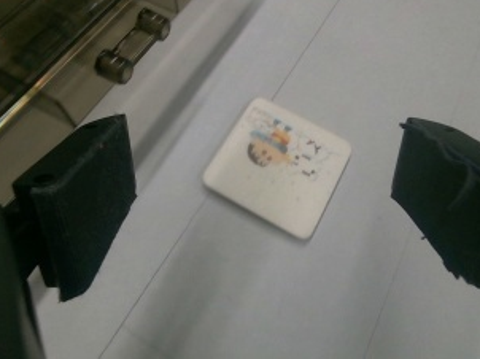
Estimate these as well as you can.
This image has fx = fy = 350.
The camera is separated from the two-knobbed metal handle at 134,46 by 13.2 cm.
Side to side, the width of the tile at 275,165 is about 5.7 cm.
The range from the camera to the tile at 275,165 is 16.7 cm.
